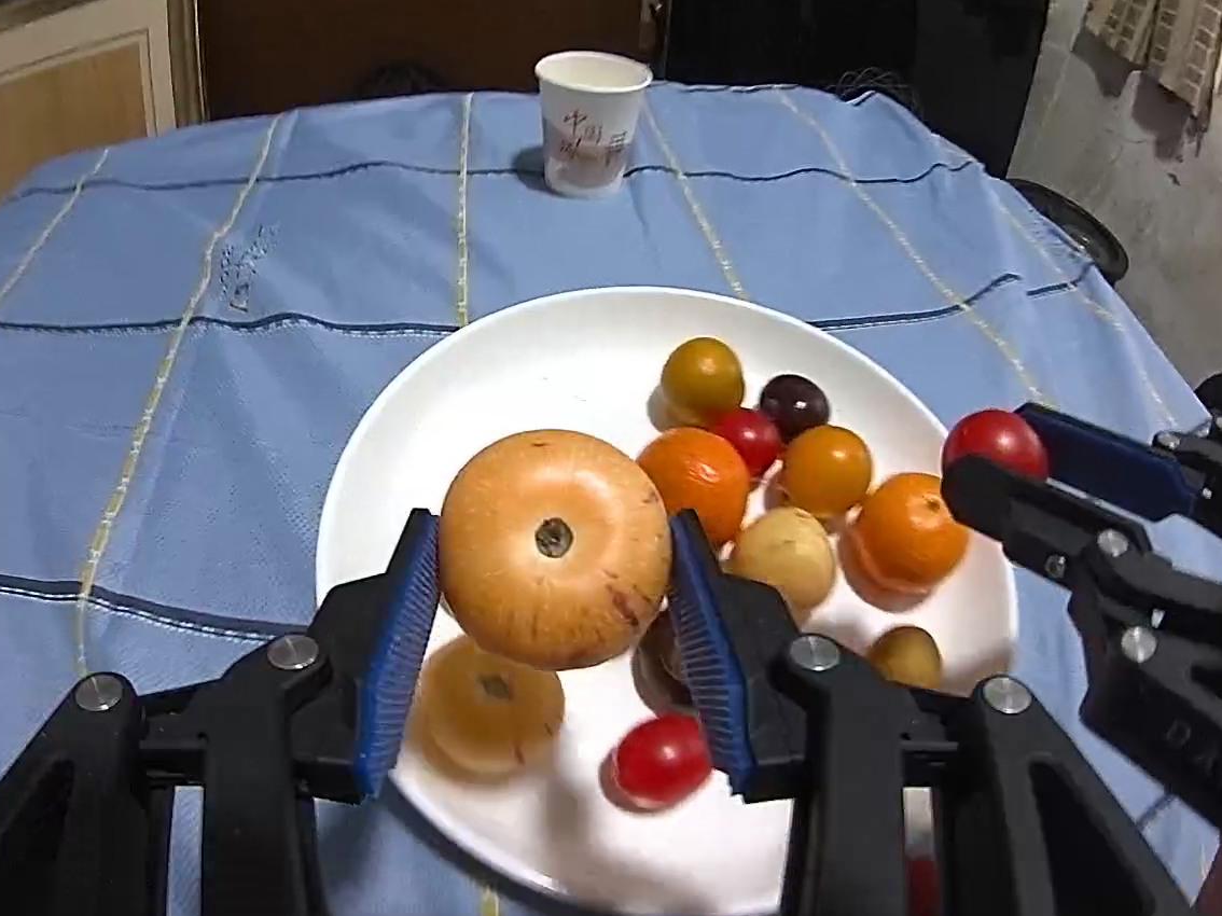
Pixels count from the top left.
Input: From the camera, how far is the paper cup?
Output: About 39.5 centimeters
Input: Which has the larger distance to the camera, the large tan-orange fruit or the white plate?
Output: The white plate
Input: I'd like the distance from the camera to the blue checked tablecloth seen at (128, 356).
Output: About 30.0 centimeters
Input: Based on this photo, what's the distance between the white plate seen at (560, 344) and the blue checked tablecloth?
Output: About 22.8 centimeters
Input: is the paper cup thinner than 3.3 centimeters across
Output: No
